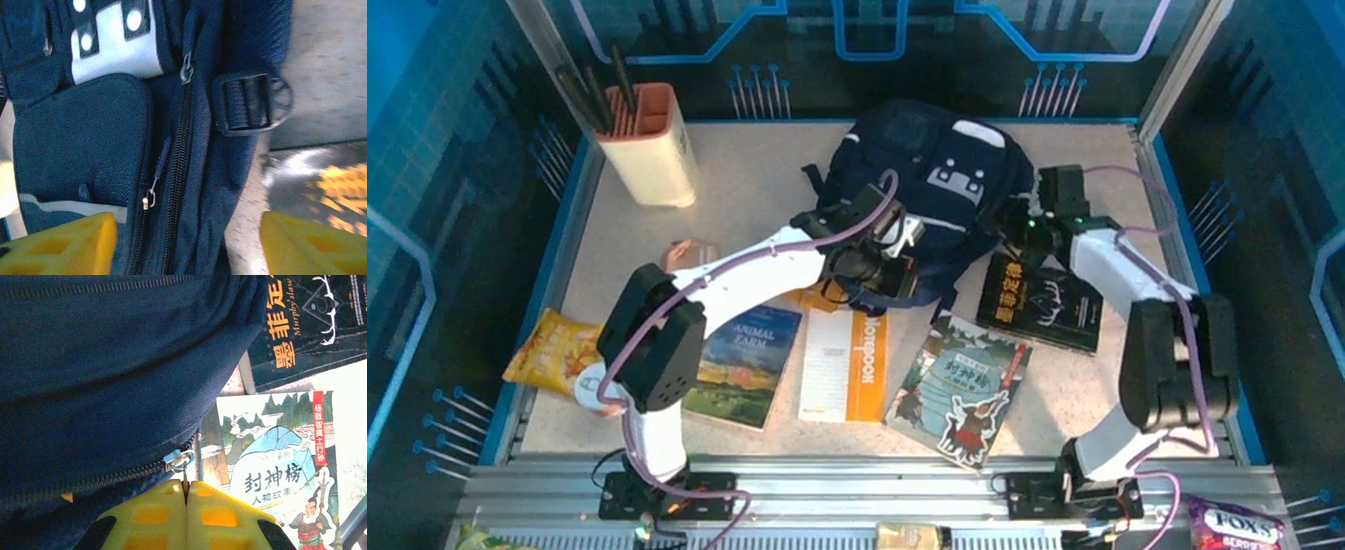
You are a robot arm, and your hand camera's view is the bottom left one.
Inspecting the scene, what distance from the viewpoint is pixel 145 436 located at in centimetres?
15.7

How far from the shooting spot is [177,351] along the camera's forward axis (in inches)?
6.71

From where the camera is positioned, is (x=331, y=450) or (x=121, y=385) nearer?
(x=121, y=385)

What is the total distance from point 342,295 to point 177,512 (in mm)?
315

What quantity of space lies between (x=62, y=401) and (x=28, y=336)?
0.135 ft

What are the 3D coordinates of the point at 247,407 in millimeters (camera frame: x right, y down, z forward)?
(66, -4, 227)

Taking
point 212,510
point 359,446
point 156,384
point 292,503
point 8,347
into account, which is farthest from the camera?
point 359,446

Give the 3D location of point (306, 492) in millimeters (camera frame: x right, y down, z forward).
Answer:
(142, 93, 255)

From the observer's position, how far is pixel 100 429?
0.148 meters

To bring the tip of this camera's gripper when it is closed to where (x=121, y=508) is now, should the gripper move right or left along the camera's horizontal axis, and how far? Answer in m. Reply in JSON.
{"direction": "left", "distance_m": 0.020}

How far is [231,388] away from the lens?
0.222 m

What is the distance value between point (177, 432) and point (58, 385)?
3.34 inches

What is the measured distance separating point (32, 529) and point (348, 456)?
0.353 meters

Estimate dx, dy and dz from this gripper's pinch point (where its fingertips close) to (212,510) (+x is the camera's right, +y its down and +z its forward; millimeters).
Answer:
(8, -3, -22)

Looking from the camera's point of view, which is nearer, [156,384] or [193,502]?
[193,502]

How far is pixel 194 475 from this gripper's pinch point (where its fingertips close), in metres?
0.116

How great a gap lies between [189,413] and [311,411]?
0.162 m

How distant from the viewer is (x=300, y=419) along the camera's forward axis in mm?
248

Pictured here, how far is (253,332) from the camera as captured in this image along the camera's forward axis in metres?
0.203

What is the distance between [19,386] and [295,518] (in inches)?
11.36

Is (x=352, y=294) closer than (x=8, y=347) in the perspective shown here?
No

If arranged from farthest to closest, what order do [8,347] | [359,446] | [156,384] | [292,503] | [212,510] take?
[359,446] > [292,503] > [156,384] > [8,347] > [212,510]

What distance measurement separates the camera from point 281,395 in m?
0.240

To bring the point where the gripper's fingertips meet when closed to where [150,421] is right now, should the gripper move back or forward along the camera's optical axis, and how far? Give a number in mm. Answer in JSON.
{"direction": "forward", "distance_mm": 65}

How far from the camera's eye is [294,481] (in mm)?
250

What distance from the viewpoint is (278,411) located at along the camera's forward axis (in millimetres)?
239

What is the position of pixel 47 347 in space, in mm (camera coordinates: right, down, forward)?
(-82, -39, 133)
